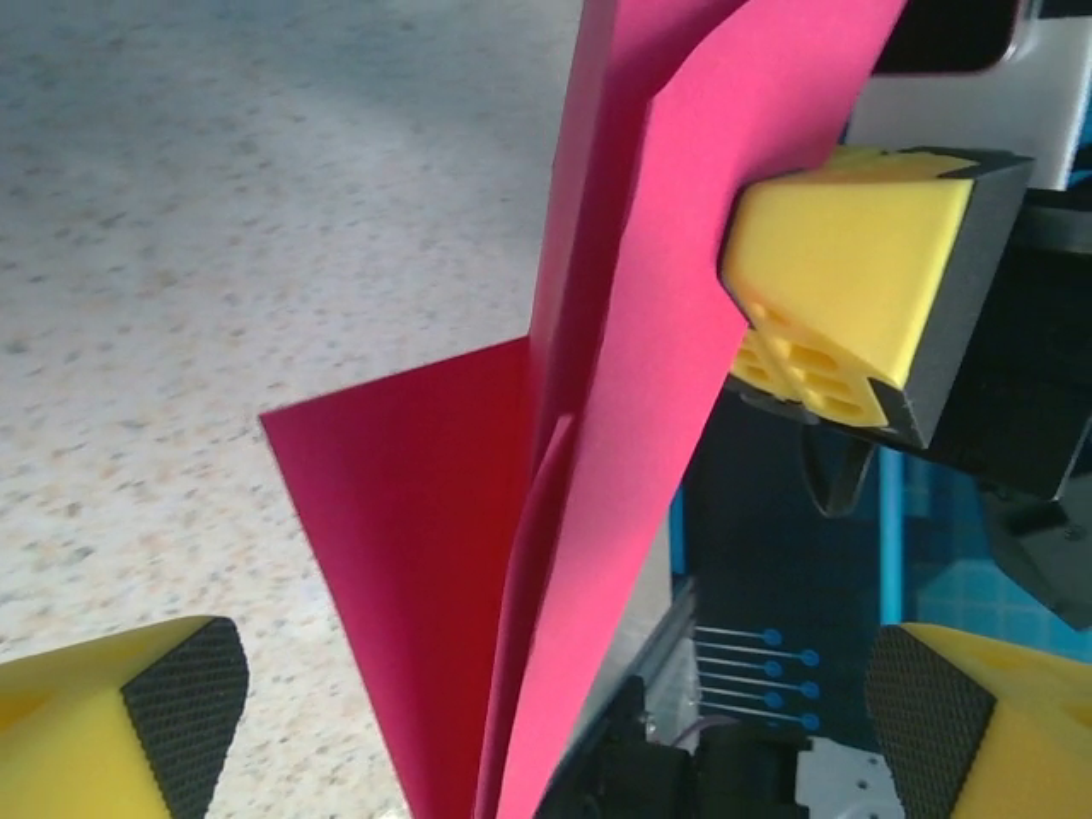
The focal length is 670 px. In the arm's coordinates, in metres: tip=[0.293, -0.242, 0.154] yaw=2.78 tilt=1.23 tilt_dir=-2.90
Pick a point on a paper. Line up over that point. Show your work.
Paper: at (517, 464)
Going straight down, the gripper lands at: (507, 646)
Error right in the image ≈ 0.006 m
Error up in the image ≈ 0.027 m
Image right, in the arm's axes = (cos(yaw), sin(yaw)) = (cos(2.78), sin(2.78)) = (-0.935, 0.354)
Image up, in the arm's axes = (-sin(yaw), cos(yaw)) = (-0.354, -0.935)
Move = error right × image right + error up × image up = 0.006 × (-0.935, 0.354) + 0.027 × (-0.354, -0.935) = (-0.015, -0.023) m
Target = tip + move = (0.293, -0.242) + (-0.015, -0.023) = (0.278, -0.265) m
Length of the move = √((-0.015)² + (-0.023)²) = 0.027 m
Lined up to begin with (within 0.02 m)? 0.027 ≥ 0.02, so no
